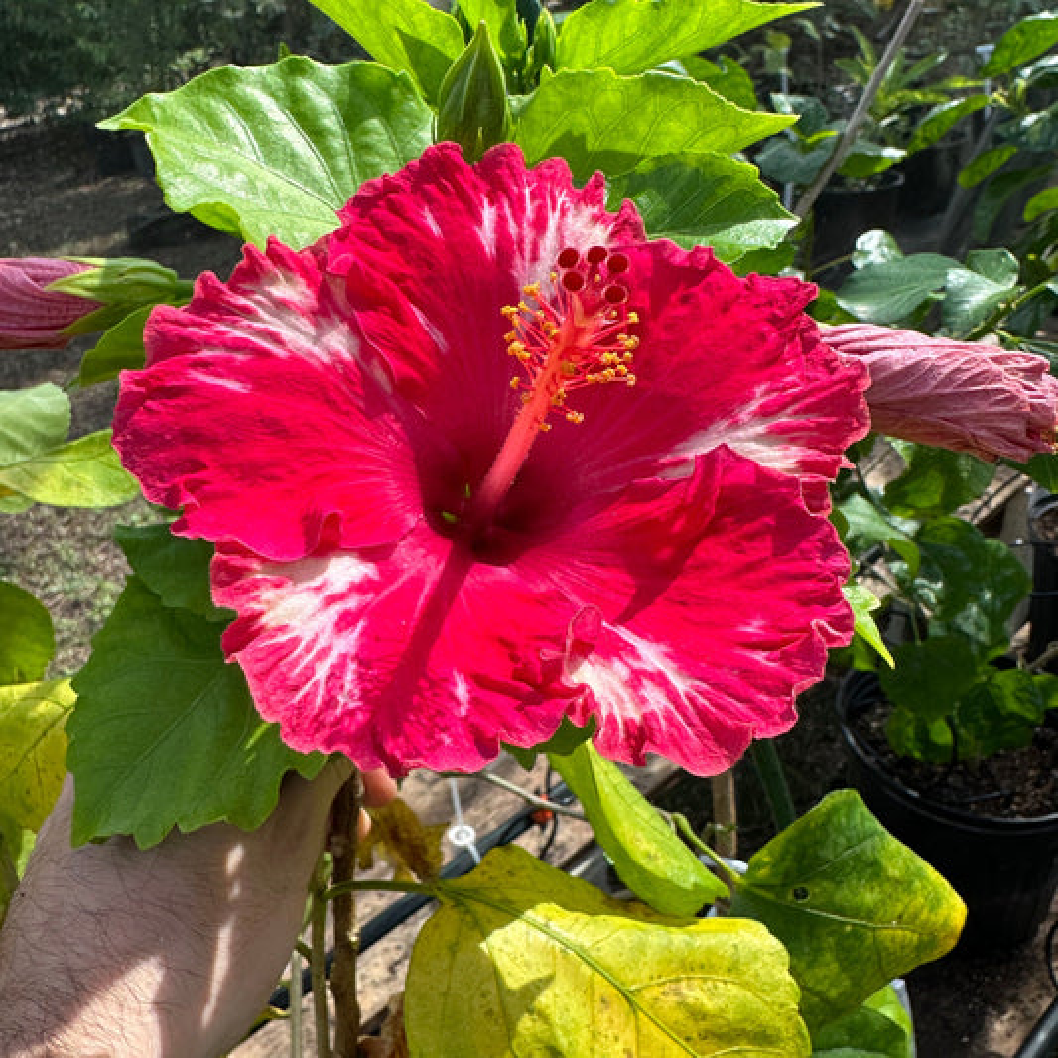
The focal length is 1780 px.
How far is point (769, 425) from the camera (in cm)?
43.2
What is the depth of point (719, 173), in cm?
47.0
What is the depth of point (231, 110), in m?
0.47
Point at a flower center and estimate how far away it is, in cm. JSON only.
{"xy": [560, 356], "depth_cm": 43.6}
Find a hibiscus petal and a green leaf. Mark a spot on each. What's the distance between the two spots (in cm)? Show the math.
Hibiscus petal: pixel (392, 652), depth ≈ 39.6 cm
Green leaf: pixel (278, 139), depth ≈ 47.4 cm
Difference in the image plane ≈ 13.6 cm
Depth difference = 47.4 - 39.6 = 7.8 cm
Distance = √(difference in the image plane² + depth difference²) = √(13.6² + 7.8²) = 15.7 cm
